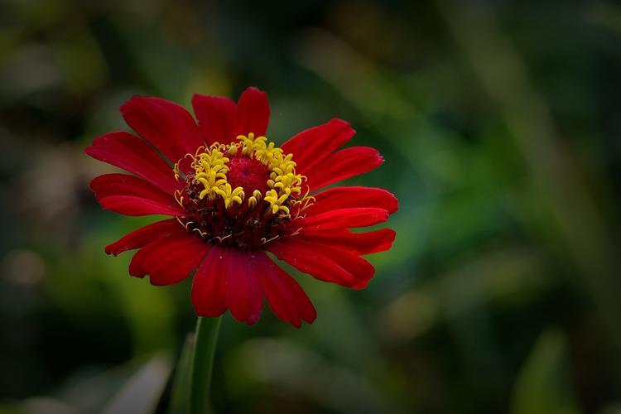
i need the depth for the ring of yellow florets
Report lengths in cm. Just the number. 20.0
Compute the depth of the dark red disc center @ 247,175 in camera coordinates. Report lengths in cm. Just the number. 20.6
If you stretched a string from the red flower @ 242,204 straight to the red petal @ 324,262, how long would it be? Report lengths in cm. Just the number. 2.4
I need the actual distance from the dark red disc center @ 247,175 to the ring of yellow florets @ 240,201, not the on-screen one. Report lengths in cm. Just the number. 0.8
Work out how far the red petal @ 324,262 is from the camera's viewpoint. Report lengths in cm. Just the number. 18.7
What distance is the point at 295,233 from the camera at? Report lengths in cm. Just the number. 19.9
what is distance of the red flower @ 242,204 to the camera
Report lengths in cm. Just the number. 20.2
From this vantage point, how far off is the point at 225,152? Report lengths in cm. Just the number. 21.3
